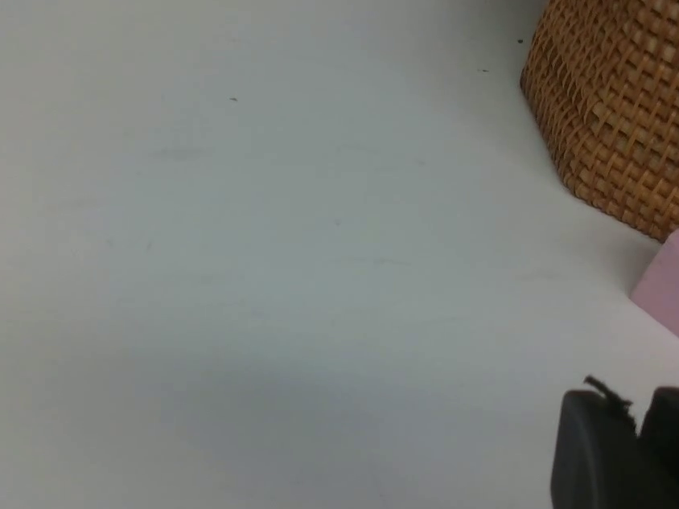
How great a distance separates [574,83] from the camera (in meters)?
0.33

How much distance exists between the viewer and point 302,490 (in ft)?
0.70

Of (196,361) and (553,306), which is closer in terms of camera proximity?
(196,361)

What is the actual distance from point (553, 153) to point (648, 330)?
0.11 m

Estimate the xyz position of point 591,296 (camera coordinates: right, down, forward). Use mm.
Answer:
(102, 17, 293)

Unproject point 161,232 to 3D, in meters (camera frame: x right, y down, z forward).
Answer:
(-0.070, -0.008, 0.284)

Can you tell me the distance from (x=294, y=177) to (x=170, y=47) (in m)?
0.12

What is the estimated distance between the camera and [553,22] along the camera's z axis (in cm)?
36.3

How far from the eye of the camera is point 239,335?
25.3 centimetres

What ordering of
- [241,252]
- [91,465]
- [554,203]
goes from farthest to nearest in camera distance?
[554,203] → [241,252] → [91,465]

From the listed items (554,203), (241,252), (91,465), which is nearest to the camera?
(91,465)

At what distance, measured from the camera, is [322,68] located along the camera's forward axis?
393 millimetres

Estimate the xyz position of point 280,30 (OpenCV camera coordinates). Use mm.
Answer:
(-34, -128, 418)

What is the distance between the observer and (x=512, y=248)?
0.31 meters

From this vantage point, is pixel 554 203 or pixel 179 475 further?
pixel 554 203

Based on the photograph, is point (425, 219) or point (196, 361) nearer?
point (196, 361)

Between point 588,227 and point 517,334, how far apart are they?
81 millimetres

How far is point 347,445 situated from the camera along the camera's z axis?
0.23m

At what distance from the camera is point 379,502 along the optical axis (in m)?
0.21

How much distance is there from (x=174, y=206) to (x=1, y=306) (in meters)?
0.08

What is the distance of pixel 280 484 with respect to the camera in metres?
0.21

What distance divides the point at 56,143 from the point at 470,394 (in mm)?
204

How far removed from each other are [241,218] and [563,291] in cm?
13.4
